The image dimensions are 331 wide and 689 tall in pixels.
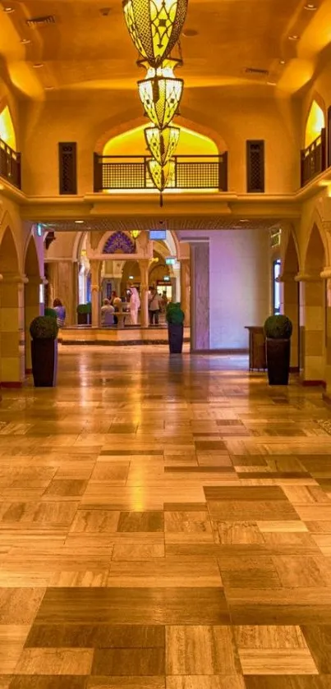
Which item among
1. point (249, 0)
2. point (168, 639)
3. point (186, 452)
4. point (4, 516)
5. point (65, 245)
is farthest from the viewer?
point (65, 245)

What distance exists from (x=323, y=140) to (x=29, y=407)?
5466 mm

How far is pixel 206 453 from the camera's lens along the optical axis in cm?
721

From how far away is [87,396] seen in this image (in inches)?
466

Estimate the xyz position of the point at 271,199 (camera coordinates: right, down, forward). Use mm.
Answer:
(1744, -2380, 13305)

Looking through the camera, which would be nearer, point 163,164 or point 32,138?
point 163,164

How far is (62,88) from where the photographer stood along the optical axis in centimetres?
1257

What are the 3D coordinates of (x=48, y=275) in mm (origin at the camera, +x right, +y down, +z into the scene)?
(-4668, -2742, 32125)

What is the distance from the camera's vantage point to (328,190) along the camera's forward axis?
1123 cm

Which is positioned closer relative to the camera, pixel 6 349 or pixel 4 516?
pixel 4 516

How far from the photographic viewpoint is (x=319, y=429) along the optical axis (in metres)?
8.48

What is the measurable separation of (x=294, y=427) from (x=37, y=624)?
18.2ft

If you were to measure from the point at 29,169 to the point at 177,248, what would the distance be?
18674 millimetres

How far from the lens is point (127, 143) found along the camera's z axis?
14391 millimetres

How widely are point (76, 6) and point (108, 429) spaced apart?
15.8ft

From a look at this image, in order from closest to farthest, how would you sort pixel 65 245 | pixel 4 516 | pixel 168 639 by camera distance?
pixel 168 639
pixel 4 516
pixel 65 245

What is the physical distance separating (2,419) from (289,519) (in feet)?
17.1

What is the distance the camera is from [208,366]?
17.0 m

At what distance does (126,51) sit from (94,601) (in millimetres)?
8744

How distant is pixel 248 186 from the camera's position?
1336 centimetres

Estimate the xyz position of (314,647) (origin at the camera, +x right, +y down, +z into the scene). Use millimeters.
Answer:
(581, 1178, 3141)

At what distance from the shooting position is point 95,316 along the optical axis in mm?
29547

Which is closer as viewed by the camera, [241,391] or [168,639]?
[168,639]
